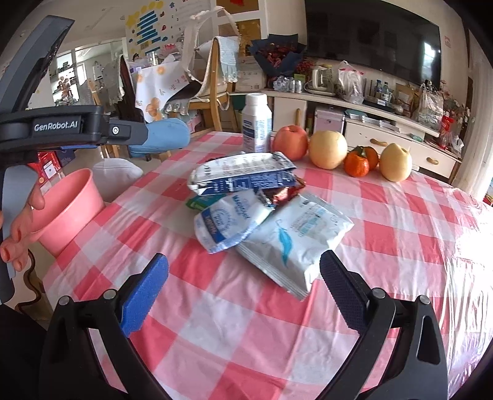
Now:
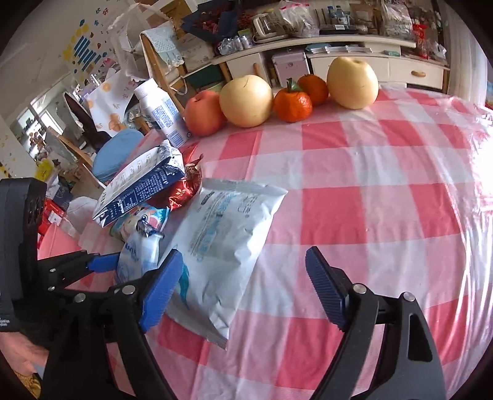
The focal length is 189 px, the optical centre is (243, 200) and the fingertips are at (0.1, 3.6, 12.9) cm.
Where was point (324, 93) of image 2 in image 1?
[375, 163]
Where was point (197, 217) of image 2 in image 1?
[299, 210]
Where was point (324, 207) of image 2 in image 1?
[375, 233]
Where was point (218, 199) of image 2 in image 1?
[316, 207]
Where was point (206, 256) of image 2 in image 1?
[305, 235]
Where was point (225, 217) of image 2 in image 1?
[322, 218]
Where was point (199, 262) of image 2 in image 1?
[300, 237]
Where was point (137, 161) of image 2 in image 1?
[251, 156]
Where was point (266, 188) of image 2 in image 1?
[343, 215]
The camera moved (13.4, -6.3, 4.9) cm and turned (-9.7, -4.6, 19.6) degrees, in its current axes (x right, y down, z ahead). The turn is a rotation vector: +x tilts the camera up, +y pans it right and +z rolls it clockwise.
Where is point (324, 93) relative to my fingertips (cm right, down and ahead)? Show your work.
Match in image 1: (375, 163)
Lens distortion: too large to triangulate
Depth ≈ 23.0 cm
Right of the camera ≈ 12.1 cm
Down from the camera ≈ -16.1 cm
From the fingertips = (right, down, depth) - fingertips = (12.1, -16.1, 23.0) - (0.1, 3.6, 12.9) = (12.0, -19.7, 10.1) cm
Between the fingers? no
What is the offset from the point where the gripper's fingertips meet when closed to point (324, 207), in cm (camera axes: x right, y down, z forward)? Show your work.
Match in image 1: (375, 233)
Lens distortion: too large to triangulate
Depth ≈ 15.3 cm
Right of the camera ≈ 7.0 cm
Down from the camera ≈ 0.6 cm
From the fingertips = (right, down, depth) - fingertips = (7.0, 0.6, 15.3) - (0.1, 3.6, 12.9) = (6.9, -3.0, 2.4) cm
Between the fingers? no
